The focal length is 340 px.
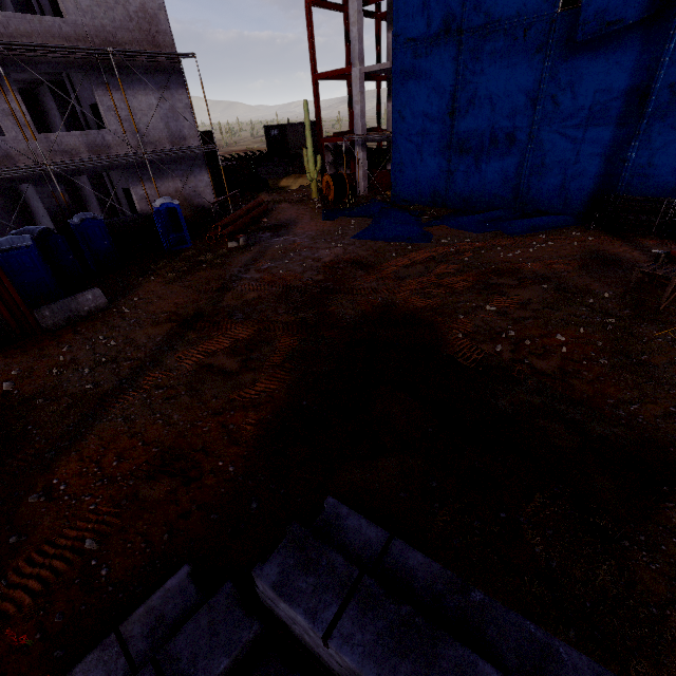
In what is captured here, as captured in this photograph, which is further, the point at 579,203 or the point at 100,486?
the point at 579,203

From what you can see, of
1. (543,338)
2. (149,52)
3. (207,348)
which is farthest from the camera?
(149,52)

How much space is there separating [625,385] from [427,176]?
1723cm

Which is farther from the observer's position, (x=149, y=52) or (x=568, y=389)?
(x=149, y=52)

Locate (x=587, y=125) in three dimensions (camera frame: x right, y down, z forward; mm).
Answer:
(10930, -9312, 14789)

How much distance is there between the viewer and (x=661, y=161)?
45.4 feet

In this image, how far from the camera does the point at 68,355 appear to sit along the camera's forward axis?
31.5 ft

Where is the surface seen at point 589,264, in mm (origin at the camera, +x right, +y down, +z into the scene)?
(8932, -2603, 11984)

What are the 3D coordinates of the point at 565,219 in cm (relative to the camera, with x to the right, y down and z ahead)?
(1079, -563, 1602)

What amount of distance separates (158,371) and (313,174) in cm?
2142

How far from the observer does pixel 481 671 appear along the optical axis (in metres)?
2.49

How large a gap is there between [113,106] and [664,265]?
23011 mm

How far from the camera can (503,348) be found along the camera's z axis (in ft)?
27.2

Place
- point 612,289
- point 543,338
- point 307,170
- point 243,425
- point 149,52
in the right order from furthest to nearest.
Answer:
point 307,170 > point 149,52 > point 612,289 > point 543,338 > point 243,425

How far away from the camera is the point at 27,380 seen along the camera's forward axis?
8703 mm

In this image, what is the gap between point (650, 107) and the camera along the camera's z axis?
13.4 meters

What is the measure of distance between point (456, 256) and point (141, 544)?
1332cm

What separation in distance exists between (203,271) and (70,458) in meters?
9.60

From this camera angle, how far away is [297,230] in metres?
19.0

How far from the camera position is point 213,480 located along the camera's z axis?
5789 millimetres

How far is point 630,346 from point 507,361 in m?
3.04

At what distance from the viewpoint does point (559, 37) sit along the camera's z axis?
46.4 feet

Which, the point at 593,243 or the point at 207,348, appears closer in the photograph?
the point at 207,348
